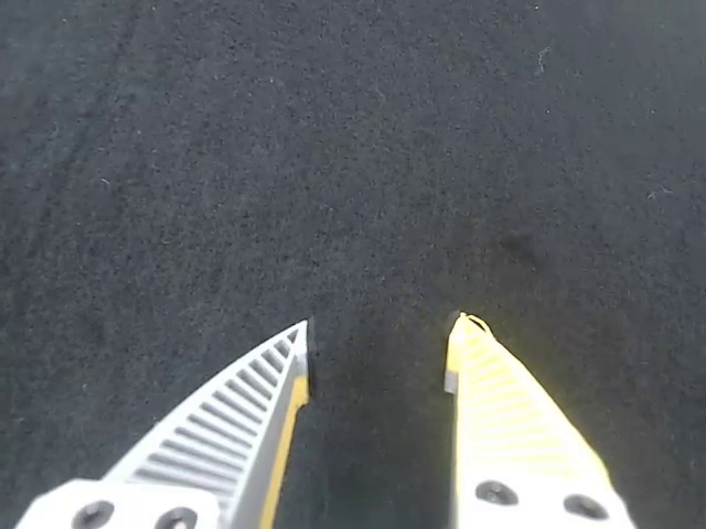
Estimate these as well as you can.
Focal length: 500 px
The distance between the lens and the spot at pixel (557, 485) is 78 mm.
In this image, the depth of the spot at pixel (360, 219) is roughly 186 mm.
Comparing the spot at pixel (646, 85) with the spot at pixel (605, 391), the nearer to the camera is the spot at pixel (605, 391).
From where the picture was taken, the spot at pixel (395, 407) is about 167 mm away.
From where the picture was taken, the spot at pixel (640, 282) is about 200 mm away.
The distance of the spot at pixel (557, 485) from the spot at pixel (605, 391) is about 123 mm.
